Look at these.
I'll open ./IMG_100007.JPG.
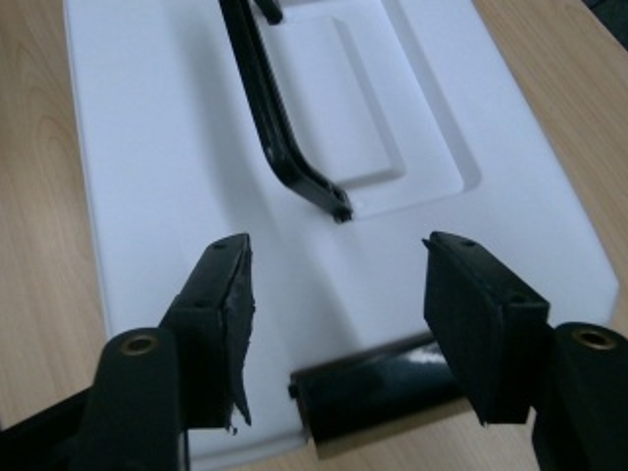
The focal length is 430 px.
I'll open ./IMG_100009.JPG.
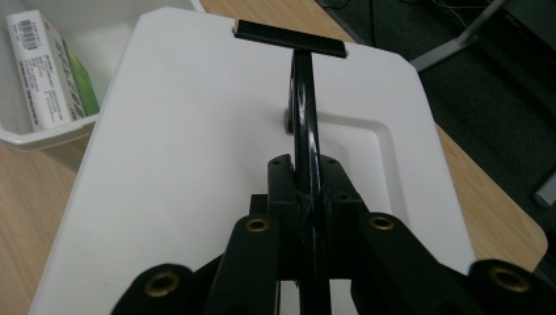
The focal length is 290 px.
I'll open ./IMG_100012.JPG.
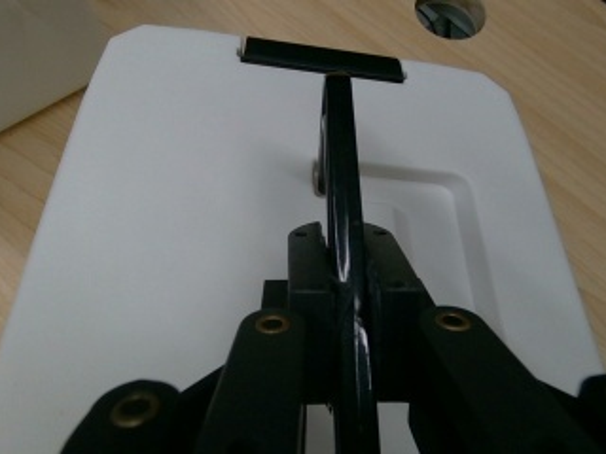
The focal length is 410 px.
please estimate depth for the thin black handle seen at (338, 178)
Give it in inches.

Approximately 3.9 in.

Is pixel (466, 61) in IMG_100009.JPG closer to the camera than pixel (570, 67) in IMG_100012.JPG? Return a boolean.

False

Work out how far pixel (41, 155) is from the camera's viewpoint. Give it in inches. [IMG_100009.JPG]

Approximately 12.4 in.

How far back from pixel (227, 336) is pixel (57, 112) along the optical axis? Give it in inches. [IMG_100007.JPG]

Approximately 10.0 in.

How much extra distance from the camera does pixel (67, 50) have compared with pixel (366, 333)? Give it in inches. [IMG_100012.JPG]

Approximately 5.5 in.

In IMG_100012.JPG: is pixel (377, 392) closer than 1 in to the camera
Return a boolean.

False

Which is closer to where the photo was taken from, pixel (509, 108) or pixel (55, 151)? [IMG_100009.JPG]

Pixel (55, 151).

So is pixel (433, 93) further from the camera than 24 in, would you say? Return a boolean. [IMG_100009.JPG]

True

